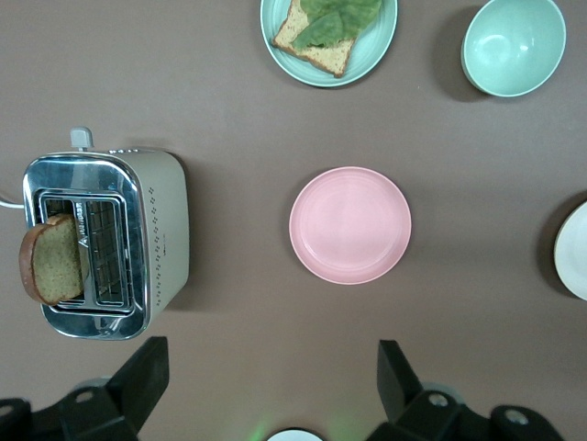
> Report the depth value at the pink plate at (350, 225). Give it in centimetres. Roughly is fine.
The camera is separated from the pink plate at (350, 225) by 60 centimetres.
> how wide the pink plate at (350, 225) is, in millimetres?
Edge to edge, the pink plate at (350, 225) spans 202 millimetres.
